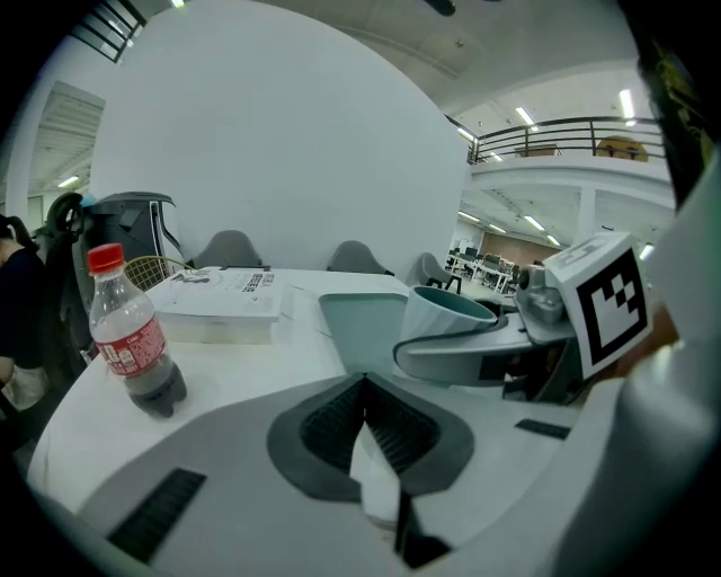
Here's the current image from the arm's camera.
<question>Along the viewing direction, how far away is the point at (395, 423) in centimetres? No need to be exact.</question>
<answer>7</answer>
<question>What's the camera depth reading for the cup in centimetres? No need to be exact.</question>
<answer>12</answer>
